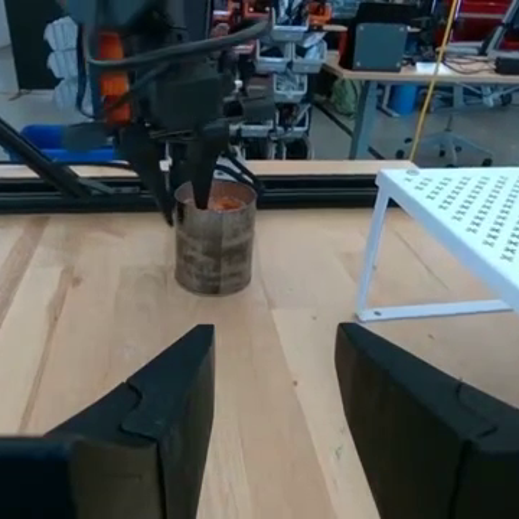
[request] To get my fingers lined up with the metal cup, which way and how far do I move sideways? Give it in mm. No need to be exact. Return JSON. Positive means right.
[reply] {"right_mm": -21}
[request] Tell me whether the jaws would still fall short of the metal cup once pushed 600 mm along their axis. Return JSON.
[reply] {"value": false}
